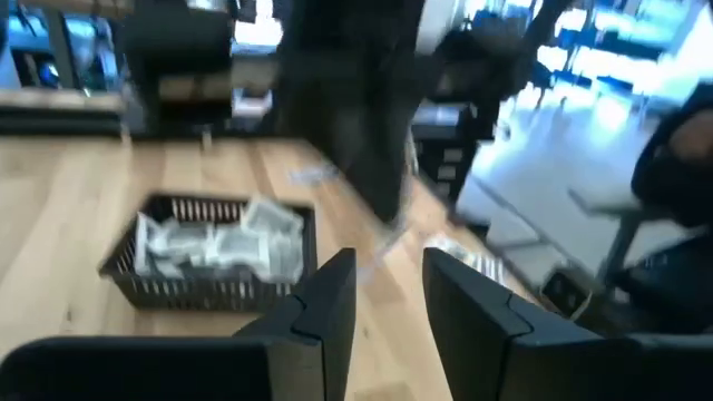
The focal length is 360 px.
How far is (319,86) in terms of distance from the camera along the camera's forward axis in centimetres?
16.1

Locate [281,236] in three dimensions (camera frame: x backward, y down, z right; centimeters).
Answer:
(-35.0, 3.2, -7.5)

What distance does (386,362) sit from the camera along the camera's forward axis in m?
0.299

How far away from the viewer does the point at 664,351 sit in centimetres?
3.5

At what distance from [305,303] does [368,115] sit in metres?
0.118

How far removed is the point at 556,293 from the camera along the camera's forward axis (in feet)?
1.210

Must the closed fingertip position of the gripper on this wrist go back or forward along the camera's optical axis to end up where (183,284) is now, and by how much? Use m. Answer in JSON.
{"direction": "forward", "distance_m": 0.166}

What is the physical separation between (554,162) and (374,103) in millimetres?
3385

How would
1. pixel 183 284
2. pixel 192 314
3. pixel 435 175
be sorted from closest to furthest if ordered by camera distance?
pixel 183 284 → pixel 192 314 → pixel 435 175

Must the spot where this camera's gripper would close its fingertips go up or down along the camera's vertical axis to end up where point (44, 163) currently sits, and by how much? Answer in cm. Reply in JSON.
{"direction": "up", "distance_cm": 7.0}

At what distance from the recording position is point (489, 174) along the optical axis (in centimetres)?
288.1

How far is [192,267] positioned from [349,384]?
15.8cm

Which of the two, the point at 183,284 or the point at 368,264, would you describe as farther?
the point at 368,264

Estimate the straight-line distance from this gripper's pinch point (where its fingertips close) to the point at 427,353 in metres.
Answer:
0.238

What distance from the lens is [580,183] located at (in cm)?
279.3

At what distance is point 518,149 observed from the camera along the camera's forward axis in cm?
331.1

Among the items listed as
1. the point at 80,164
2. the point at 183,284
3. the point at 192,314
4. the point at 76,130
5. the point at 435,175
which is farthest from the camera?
the point at 435,175

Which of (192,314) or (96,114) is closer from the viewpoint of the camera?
(192,314)

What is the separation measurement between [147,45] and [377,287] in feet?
0.966

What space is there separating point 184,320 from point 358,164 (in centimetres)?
22.3

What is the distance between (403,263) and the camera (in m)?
0.411

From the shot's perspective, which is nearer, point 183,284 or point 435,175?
point 183,284

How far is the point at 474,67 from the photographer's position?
0.629 feet

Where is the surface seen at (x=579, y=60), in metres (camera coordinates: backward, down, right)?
(-3.283, -1.318, 2.031)

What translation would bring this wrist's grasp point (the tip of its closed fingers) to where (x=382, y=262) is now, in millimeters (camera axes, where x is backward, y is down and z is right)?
(-297, 46, 17)

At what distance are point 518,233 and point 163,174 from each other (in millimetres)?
2162

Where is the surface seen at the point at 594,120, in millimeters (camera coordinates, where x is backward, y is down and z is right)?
(-3380, -787, 2227)
